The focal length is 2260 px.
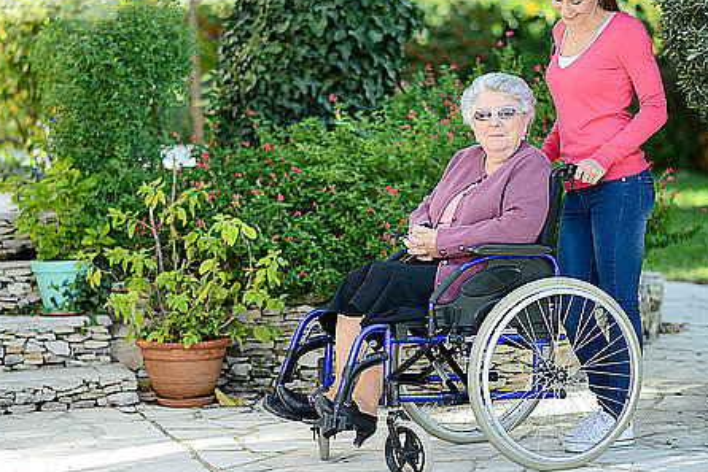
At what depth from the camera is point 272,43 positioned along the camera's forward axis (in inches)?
462

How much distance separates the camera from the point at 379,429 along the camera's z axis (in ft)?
26.3

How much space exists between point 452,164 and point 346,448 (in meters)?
1.02

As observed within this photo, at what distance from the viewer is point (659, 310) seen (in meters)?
11.7

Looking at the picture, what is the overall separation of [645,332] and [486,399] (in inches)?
203

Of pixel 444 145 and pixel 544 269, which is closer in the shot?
pixel 544 269

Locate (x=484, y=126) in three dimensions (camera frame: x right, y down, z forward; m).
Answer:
(0.41, -0.34, 7.07)

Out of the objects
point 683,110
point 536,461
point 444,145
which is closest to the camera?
point 536,461

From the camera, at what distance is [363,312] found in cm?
673

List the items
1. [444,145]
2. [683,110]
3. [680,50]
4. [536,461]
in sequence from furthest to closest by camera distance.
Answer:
[683,110], [444,145], [680,50], [536,461]

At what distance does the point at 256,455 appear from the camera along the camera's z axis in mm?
7423

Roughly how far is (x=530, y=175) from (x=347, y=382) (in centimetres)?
90

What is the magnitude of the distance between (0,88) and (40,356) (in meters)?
5.67

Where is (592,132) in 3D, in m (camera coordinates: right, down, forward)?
(0.75, -0.33, 7.15)

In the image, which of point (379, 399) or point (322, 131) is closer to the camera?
point (379, 399)

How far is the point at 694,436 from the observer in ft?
25.1

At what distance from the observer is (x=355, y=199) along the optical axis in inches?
377

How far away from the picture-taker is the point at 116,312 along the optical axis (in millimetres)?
8889

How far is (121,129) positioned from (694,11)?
3.13 m

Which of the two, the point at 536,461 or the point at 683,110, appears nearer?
the point at 536,461

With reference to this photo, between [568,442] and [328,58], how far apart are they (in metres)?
4.84

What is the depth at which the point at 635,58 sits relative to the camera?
7.01 metres

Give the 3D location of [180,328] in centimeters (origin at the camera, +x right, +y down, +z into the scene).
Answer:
(-69, 37, 895)
